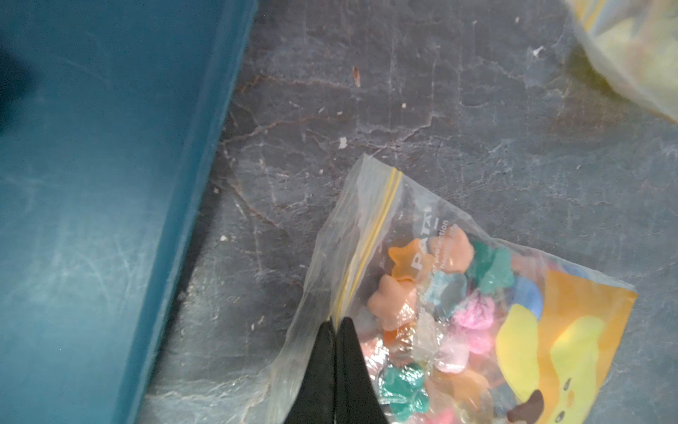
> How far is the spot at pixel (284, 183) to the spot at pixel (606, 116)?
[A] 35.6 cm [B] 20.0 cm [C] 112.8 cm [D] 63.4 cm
[B] 20.0 cm
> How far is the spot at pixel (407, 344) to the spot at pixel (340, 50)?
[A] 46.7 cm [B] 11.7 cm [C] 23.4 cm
[B] 11.7 cm
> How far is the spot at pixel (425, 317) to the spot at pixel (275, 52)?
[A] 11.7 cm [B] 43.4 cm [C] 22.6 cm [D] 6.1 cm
[A] 11.7 cm
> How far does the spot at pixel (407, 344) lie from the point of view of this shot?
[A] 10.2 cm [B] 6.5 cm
[A] 10.2 cm
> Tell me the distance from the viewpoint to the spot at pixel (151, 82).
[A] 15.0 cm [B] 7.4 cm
[B] 7.4 cm
